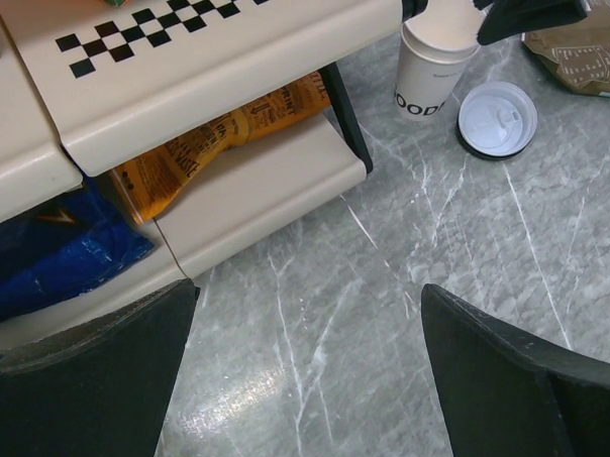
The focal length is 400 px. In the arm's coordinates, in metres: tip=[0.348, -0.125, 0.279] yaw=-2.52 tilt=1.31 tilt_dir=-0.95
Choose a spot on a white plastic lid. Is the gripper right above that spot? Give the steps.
White plastic lid: at (497, 118)
Spot straight below the gripper: (311, 374)
Gap right in the image ≈ 0.220 m
Gap up in the image ≈ 0.301 m
Image right, in the arm's axes = (cos(yaw), sin(yaw)) = (cos(-2.52), sin(-2.52)) = (-0.813, -0.582)
Image up, in the arm's axes = (-sin(yaw), cos(yaw)) = (0.582, -0.813)
Move = gap right × image right + gap up × image up = 0.220 × (-0.813, -0.582) + 0.301 × (0.582, -0.813) = (-0.004, -0.373) m
Target = tip + move = (0.348, -0.125) + (-0.004, -0.373) = (0.344, -0.498) m
Length of the move = √((-0.004)² + (-0.373)²) = 0.373 m
Lined up (within 0.02 m)? 0.373 ≥ 0.02, so no
